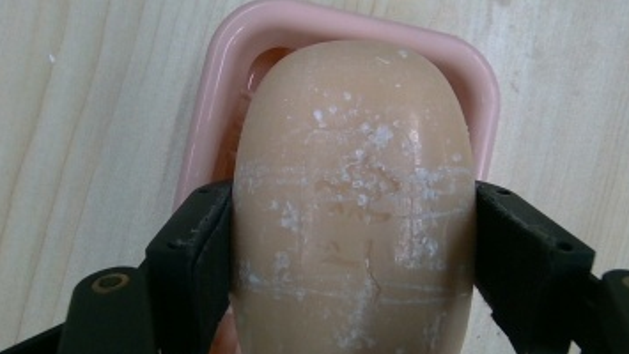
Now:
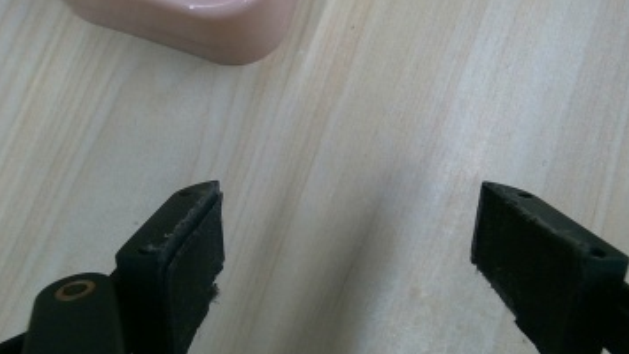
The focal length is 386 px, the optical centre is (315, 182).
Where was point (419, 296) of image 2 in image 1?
out of view
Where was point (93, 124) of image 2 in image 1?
out of view
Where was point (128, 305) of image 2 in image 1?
on the gripper
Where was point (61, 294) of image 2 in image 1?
on the gripper
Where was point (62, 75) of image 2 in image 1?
out of view
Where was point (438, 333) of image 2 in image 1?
out of view
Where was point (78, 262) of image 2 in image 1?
out of view
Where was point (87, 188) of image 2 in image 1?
out of view
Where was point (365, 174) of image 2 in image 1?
out of view
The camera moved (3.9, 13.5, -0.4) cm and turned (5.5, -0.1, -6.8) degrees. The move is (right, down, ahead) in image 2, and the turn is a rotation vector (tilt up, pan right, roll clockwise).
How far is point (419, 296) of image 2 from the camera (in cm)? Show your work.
In image 1: out of view, so can't triangulate
Depth ≈ 13.6 cm
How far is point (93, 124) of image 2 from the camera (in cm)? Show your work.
In image 1: out of view, so can't triangulate
Depth ≈ 13.6 cm
